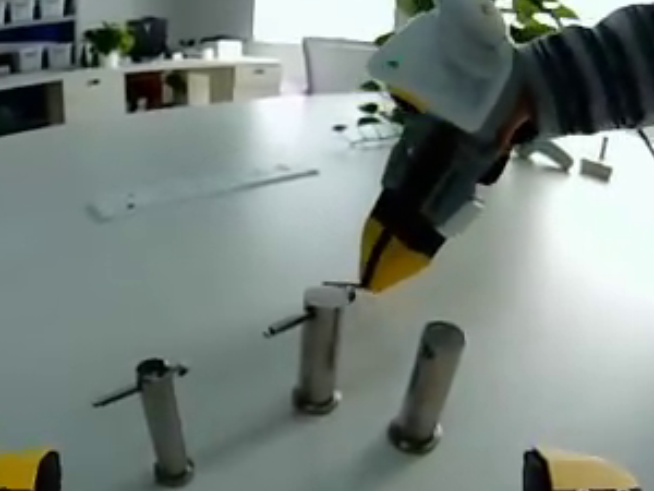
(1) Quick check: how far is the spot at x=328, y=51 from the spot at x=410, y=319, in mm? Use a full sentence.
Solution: Taking depth into account, the spot at x=328, y=51 and the spot at x=410, y=319 are 1589 millimeters apart.
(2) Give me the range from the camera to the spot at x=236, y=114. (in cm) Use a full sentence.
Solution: Measured from the camera, the spot at x=236, y=114 is 97.9 centimeters away.
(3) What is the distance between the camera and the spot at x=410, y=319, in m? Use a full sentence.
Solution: From the viewpoint of this photo, the spot at x=410, y=319 is 0.315 meters away.
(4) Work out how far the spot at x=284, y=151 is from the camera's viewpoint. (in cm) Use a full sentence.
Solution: From where the picture was taken, the spot at x=284, y=151 is about 70.3 centimeters away.
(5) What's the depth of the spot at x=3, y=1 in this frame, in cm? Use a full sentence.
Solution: Seen from the camera, the spot at x=3, y=1 lies at a depth of 346.3 centimeters.
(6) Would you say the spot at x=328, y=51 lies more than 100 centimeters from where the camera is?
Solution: Yes
